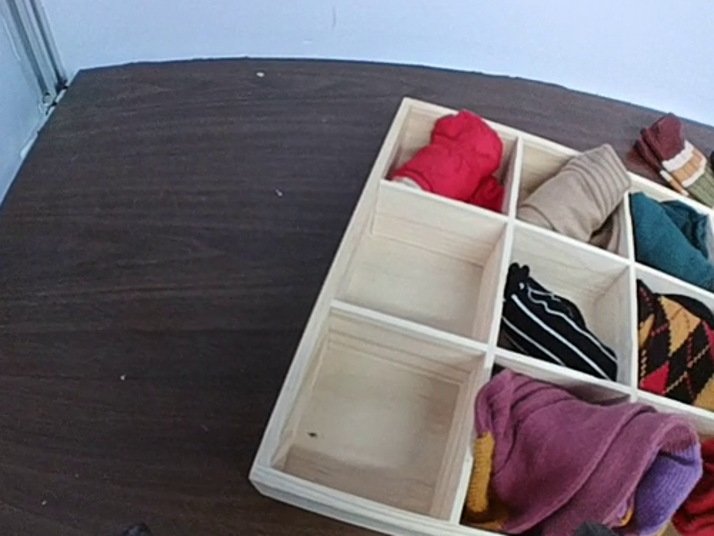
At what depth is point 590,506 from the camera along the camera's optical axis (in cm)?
15.8

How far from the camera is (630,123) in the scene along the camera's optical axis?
446 mm

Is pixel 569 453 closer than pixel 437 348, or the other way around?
pixel 569 453

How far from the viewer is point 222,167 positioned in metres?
0.348

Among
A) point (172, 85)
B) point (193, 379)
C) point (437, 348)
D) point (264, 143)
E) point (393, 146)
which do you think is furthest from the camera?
point (172, 85)

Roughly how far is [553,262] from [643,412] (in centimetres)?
12.0

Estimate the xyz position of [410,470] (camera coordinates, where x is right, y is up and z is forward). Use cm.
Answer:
(2.8, -10.4, 23.1)

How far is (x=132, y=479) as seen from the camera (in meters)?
0.216

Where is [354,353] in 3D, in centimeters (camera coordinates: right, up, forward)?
(-0.1, -4.6, 25.7)

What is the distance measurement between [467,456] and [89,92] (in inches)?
17.89

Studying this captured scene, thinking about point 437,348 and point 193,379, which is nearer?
point 437,348

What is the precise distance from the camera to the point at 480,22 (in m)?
0.428

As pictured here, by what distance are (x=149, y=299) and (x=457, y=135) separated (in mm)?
227

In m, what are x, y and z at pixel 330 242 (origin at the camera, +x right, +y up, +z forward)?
(-0.017, 0.017, 0.314)

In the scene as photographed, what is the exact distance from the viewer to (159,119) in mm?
380

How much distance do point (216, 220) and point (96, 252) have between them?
8.7 centimetres

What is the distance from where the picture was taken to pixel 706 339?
0.231m

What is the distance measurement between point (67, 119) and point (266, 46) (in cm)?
20.8

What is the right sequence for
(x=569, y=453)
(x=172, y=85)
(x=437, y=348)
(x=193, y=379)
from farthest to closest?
(x=172, y=85) → (x=193, y=379) → (x=437, y=348) → (x=569, y=453)

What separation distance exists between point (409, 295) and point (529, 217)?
0.290ft

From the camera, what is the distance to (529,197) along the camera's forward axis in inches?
11.73

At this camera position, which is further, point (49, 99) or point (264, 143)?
point (49, 99)

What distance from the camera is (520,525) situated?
0.578 ft
